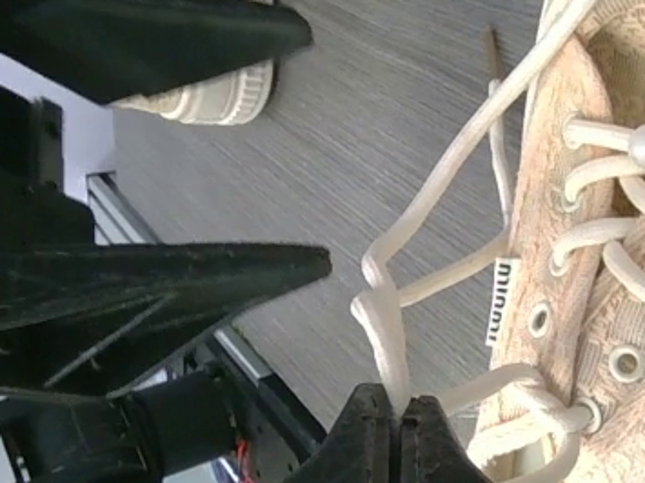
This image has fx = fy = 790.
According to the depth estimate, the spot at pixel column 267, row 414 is 49.7 cm from the camera.
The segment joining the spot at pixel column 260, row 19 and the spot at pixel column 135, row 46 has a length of 3.5 cm.
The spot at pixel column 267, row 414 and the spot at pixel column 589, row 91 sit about 35.9 cm from each other.
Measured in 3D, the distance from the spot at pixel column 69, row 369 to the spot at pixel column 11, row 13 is 9.0 cm.
